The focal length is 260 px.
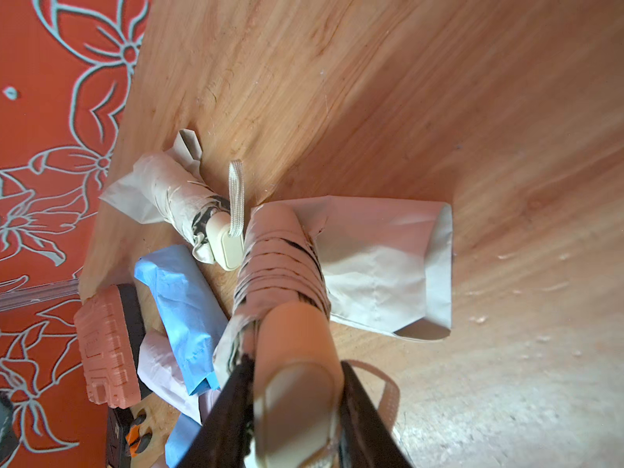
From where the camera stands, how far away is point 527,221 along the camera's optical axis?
5.49 inches

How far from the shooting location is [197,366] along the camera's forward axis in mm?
264

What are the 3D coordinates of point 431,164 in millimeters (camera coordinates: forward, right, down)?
(162, 71, -39)

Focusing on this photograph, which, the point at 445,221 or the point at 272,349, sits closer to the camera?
the point at 272,349

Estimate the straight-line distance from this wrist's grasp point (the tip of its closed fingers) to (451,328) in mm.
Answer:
113

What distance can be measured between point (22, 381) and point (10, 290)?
22.9 centimetres

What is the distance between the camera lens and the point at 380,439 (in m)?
0.066

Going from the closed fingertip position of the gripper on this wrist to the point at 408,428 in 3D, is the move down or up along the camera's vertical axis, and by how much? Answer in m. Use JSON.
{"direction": "down", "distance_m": 0.076}

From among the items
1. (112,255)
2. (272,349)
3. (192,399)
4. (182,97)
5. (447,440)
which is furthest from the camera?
(112,255)

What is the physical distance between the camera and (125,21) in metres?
0.362

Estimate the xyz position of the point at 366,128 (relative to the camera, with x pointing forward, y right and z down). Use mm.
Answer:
(182, 37, -68)

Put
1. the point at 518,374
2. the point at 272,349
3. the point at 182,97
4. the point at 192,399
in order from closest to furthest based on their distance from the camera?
1. the point at 272,349
2. the point at 518,374
3. the point at 192,399
4. the point at 182,97

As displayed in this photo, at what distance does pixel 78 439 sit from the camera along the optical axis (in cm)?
64.8

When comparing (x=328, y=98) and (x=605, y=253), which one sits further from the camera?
(x=328, y=98)

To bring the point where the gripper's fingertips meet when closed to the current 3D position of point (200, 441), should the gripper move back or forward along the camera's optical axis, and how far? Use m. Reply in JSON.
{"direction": "back", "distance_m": 0.033}

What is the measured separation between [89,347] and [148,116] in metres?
0.453

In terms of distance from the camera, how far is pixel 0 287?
0.640m

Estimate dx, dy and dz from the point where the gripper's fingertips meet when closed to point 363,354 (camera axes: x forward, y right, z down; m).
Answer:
(0.106, 0.044, 0.036)

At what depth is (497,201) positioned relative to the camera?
146mm

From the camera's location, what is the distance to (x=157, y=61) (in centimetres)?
34.1

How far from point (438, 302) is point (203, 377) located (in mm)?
230

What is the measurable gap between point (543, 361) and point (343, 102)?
182mm

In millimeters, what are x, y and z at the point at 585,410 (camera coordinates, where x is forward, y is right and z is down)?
(136, 129, 78)

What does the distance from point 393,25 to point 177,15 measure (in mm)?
287

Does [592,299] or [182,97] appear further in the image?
[182,97]

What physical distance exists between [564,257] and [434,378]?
0.312 ft

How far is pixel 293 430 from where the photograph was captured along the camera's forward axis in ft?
0.256
